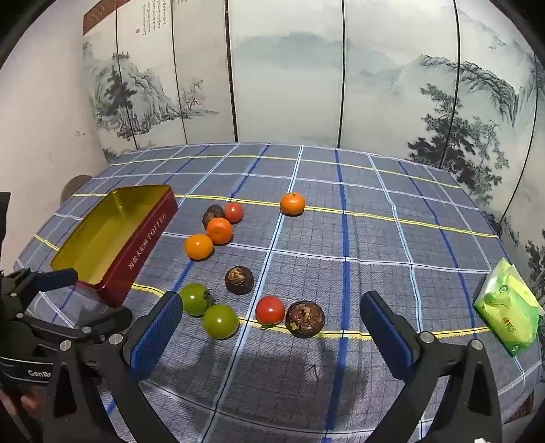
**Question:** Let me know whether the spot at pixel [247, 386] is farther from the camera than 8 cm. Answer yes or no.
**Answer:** Yes

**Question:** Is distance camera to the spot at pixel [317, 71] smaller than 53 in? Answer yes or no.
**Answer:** Yes

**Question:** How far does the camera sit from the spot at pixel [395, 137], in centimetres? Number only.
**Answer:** 75.2

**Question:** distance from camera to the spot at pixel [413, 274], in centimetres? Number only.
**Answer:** 24.2

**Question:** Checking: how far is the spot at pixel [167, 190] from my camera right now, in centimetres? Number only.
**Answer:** 34.2

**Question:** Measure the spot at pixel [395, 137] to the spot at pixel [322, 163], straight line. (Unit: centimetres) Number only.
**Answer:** 51.5

